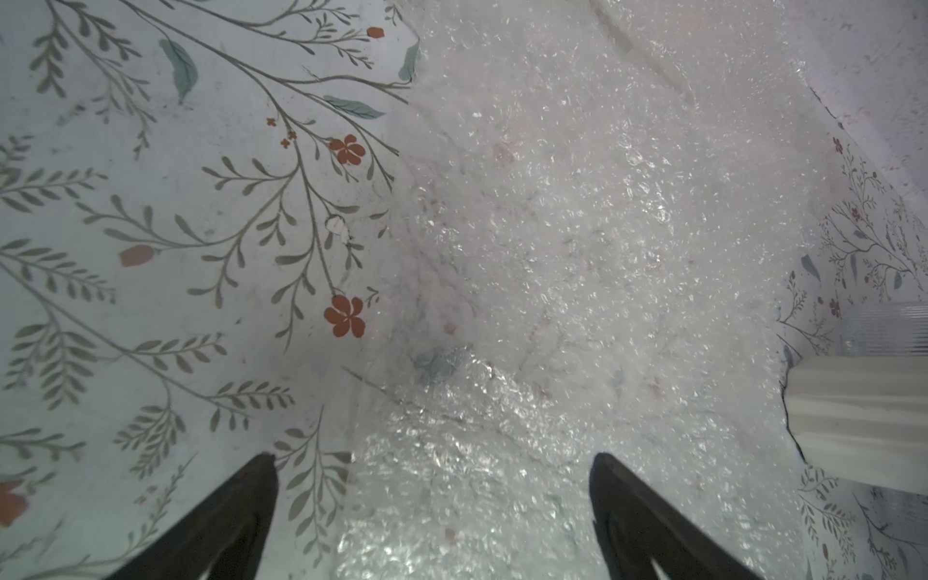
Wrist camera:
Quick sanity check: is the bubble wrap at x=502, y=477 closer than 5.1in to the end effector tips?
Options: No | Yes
Yes
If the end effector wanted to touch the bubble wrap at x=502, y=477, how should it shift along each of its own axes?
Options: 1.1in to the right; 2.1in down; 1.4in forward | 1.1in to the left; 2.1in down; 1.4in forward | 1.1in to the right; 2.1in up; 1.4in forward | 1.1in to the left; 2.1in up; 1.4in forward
1.1in to the right; 2.1in down; 1.4in forward
